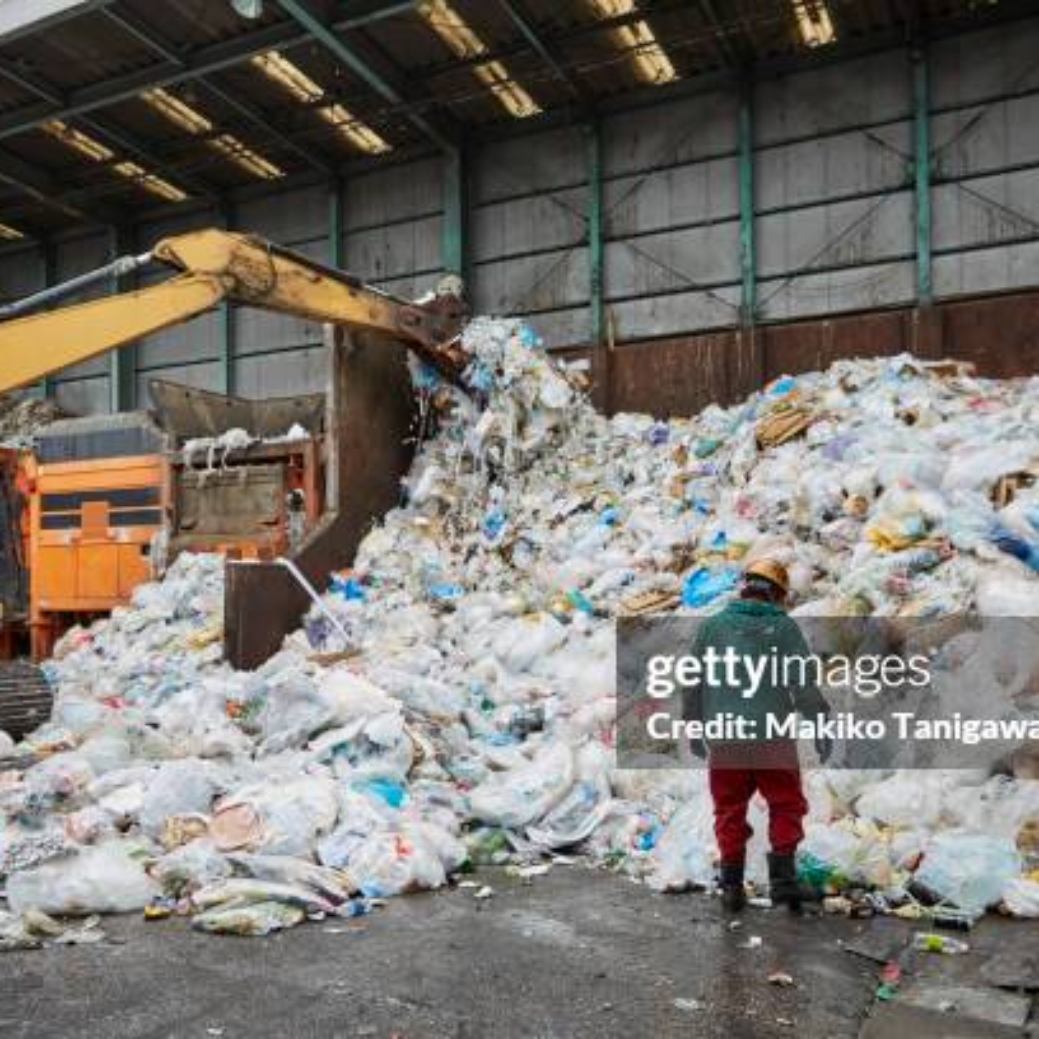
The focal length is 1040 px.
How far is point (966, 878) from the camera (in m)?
3.464
